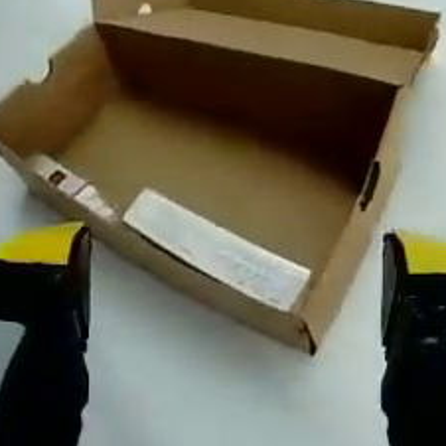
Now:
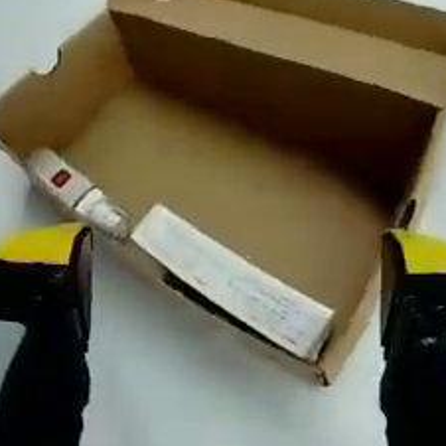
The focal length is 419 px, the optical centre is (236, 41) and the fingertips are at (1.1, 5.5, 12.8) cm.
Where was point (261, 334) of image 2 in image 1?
[245, 294]
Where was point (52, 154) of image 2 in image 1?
[47, 159]
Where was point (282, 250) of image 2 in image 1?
[261, 221]
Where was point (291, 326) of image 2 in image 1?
[273, 287]
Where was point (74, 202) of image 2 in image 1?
[70, 195]
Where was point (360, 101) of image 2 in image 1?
[326, 89]
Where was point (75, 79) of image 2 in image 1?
[66, 88]
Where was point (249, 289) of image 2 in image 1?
[233, 256]
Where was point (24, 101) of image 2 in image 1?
[19, 108]
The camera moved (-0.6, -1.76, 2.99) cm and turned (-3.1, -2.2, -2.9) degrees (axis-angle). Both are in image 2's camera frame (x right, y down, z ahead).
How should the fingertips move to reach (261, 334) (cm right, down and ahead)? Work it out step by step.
In image 1: (245, 294)
Lens distortion: too large to triangulate
Estimated depth ≈ 15.8 cm
Right of the camera ≈ 1.2 cm
Down from the camera ≈ 13.4 cm
Offset = (right, down, depth) - fingertips = (1.2, 13.4, 15.8) - (1.1, 5.5, 12.8) = (0.1, 7.9, 3.0) cm
Would closing now pinch that exact spot? no
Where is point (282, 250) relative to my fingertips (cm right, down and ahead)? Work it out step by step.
In image 1: (261, 221)
Lens distortion: too large to triangulate
Estimated depth ≈ 24.8 cm
Right of the camera ≈ 3.0 cm
Down from the camera ≈ 13.6 cm
Offset = (right, down, depth) - fingertips = (3.0, 13.6, 24.8) - (1.1, 5.5, 12.8) = (1.9, 8.1, 12.0) cm
Would closing now pinch that exact spot? no
